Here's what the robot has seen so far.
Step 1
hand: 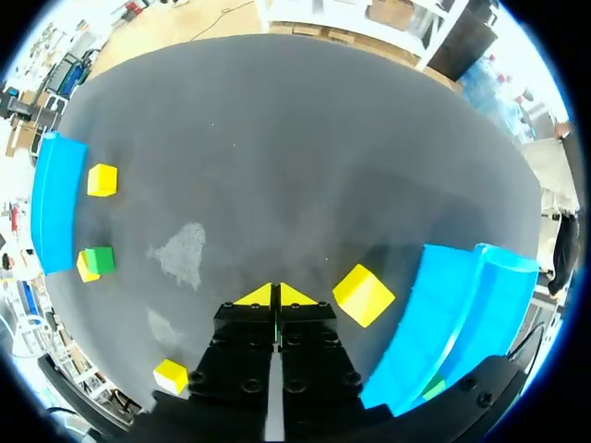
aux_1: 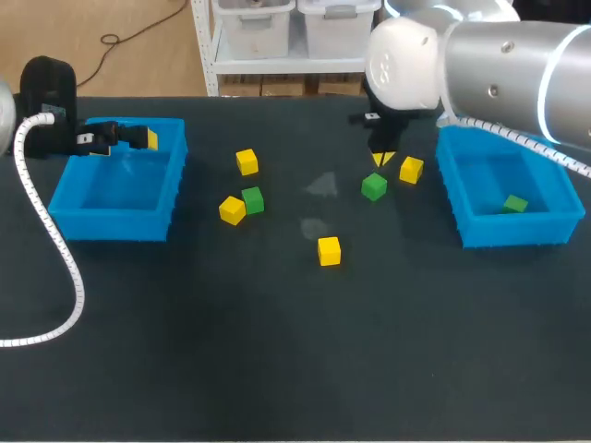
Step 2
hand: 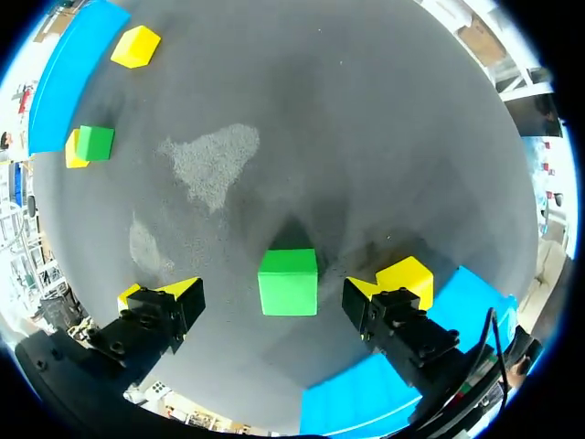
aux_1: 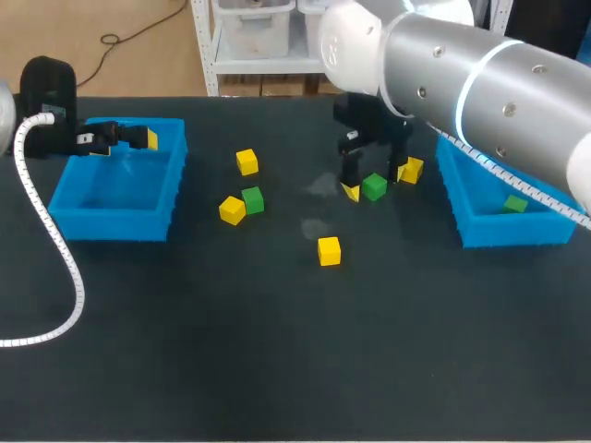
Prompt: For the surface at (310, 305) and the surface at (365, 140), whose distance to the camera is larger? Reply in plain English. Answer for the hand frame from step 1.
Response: Of the surface at (310, 305) and the surface at (365, 140), the one farther from the camera is the surface at (365, 140).

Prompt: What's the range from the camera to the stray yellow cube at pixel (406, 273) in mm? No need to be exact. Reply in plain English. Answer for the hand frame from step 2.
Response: The depth of the stray yellow cube at pixel (406, 273) is 93 millimetres.

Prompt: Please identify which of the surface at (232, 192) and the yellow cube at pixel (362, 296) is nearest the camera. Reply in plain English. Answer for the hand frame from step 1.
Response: Looking at the surface at (232, 192) and the yellow cube at pixel (362, 296), what sits nearer the lens is the yellow cube at pixel (362, 296).

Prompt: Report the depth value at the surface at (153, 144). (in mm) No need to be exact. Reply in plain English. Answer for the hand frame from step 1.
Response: The surface at (153, 144) is at a depth of 158 millimetres.

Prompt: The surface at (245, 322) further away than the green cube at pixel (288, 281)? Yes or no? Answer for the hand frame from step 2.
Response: Yes

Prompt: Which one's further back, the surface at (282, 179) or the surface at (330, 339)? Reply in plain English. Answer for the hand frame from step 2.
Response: Of the two, the surface at (282, 179) and the surface at (330, 339), the farther is the surface at (330, 339).

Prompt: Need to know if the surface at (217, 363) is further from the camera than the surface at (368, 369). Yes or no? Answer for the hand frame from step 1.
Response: No

